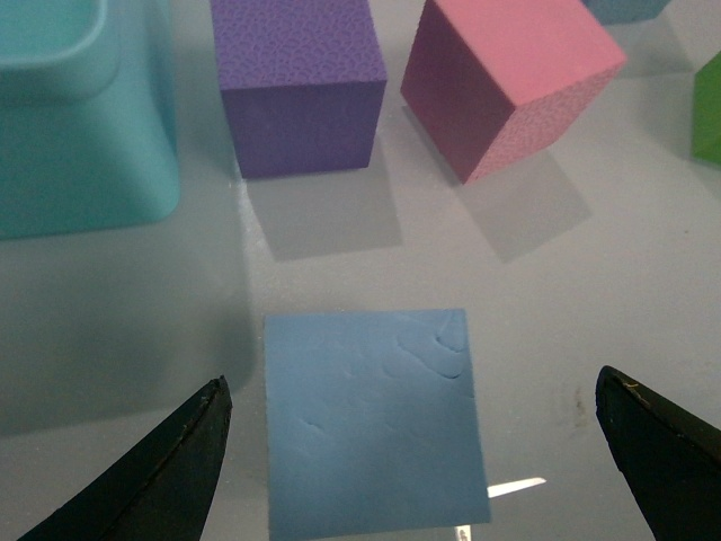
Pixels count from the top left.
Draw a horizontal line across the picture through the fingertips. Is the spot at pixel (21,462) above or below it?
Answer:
below
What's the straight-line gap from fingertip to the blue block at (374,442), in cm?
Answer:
3.0
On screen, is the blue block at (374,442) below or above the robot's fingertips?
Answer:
below
